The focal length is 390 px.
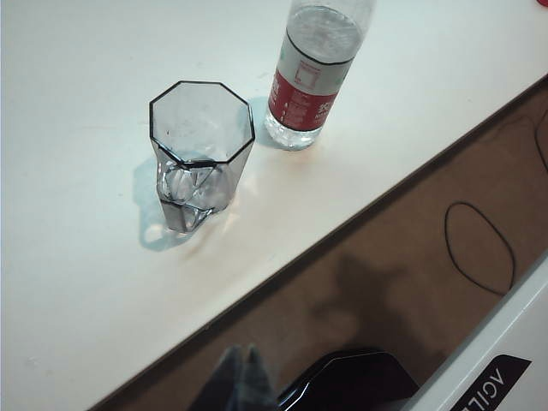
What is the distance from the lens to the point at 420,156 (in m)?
0.458

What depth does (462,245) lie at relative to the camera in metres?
1.146

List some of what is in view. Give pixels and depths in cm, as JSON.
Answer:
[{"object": "white housing", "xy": [505, 360], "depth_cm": 31.1}]

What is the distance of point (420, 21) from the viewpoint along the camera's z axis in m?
0.571

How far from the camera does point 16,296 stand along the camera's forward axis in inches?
12.28

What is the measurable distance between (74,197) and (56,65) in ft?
0.526

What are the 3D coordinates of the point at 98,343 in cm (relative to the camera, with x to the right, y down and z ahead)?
(-14.5, 10.9, 30.9)

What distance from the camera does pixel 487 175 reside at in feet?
4.219

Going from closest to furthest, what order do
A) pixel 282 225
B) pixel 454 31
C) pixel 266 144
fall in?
pixel 282 225
pixel 266 144
pixel 454 31

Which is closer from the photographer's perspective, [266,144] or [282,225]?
[282,225]

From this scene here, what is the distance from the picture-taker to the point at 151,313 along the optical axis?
0.326m

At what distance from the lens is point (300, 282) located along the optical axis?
3.206ft

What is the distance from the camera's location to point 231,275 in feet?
1.160

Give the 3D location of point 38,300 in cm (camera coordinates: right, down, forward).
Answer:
(-19.5, 7.5, 31.4)

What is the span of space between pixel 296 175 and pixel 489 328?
22.5 cm

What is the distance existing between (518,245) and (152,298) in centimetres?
120.4

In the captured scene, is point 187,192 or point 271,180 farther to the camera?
point 271,180

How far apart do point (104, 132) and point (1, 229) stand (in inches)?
4.99
